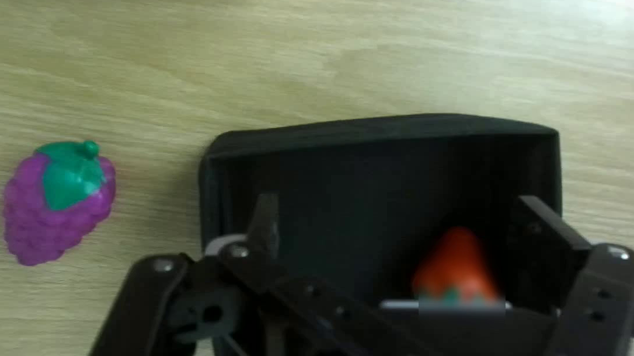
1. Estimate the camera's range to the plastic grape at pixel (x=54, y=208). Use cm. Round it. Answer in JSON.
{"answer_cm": 20}
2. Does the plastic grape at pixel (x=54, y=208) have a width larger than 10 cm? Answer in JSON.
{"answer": false}
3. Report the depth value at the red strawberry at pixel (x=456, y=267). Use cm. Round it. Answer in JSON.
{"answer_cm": 24}
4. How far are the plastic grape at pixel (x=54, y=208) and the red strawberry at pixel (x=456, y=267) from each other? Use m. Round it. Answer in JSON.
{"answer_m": 0.21}
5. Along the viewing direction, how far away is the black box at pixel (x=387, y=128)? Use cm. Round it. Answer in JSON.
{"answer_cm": 21}
